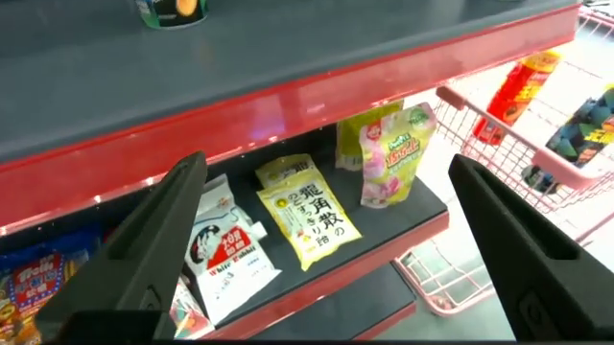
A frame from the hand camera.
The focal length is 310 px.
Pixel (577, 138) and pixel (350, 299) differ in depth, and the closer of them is pixel (577, 138).
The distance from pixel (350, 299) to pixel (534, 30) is 80.4 cm.
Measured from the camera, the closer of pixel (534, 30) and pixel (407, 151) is pixel (534, 30).
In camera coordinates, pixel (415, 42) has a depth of 26.1 cm.
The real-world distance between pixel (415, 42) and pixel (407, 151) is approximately 35.8 cm.
